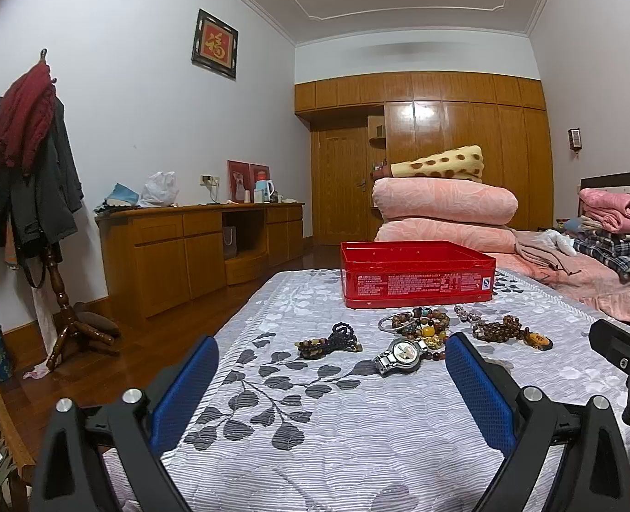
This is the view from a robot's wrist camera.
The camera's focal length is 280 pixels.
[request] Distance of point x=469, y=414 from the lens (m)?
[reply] 0.158 metres
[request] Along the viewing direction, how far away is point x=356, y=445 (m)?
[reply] 0.147 metres
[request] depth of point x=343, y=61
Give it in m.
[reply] 3.323 metres
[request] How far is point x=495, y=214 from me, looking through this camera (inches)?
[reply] 38.9 inches
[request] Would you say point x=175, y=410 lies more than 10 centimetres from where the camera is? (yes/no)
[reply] no
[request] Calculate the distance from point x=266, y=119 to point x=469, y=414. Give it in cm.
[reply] 350.7 centimetres
